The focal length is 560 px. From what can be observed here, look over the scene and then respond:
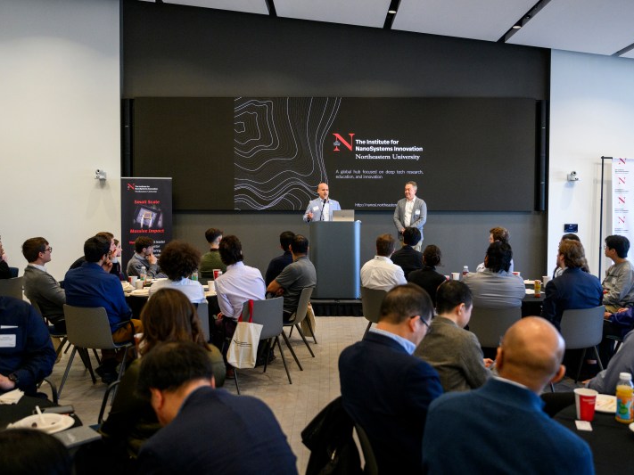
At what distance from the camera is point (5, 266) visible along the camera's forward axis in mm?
5611

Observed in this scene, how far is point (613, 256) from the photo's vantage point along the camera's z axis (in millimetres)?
5290

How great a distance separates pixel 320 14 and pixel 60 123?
14.6 ft

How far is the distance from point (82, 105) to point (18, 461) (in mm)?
9049

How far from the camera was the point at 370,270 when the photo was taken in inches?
216

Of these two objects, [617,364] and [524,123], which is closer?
[617,364]

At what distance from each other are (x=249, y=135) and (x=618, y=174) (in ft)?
19.5

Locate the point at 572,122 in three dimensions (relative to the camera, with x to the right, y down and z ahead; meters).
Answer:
(4.13, -1.86, 9.07)

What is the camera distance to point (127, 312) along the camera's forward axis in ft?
15.2

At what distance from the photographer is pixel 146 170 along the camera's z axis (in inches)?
361

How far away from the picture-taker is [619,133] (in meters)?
9.14

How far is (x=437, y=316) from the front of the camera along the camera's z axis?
265 cm

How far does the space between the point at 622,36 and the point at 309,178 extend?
5054mm

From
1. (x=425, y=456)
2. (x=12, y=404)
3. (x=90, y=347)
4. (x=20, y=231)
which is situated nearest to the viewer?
(x=425, y=456)

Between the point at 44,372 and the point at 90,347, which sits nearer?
the point at 44,372

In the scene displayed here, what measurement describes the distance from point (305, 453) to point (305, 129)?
6304 mm

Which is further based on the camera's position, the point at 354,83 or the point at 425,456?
the point at 354,83

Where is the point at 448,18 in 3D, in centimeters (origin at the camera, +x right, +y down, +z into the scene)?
(193, -322, 827)

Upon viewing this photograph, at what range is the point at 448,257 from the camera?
915cm

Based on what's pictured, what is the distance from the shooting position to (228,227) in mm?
9236

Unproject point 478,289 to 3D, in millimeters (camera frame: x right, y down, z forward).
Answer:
(1257, 403, 4378)

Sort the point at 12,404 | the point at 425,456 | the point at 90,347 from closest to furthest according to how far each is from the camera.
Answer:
the point at 425,456
the point at 12,404
the point at 90,347

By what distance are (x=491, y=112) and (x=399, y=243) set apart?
2.56 metres
